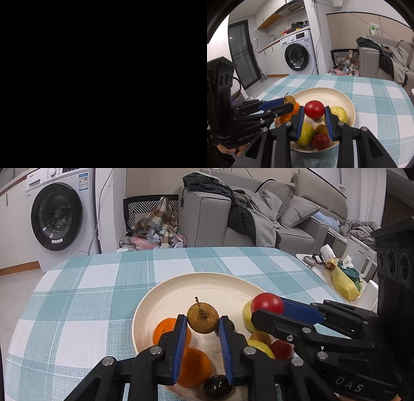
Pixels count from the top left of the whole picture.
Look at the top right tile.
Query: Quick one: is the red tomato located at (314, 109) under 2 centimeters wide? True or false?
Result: false
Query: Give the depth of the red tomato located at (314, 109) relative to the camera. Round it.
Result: Around 12 centimeters.
